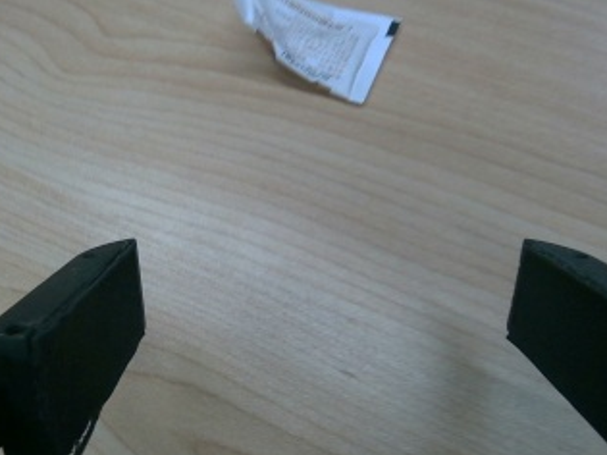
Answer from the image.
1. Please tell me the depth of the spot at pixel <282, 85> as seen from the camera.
approx. 163 millimeters
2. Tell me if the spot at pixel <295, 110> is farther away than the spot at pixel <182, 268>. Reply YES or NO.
YES
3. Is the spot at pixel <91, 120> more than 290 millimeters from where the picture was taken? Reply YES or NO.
NO
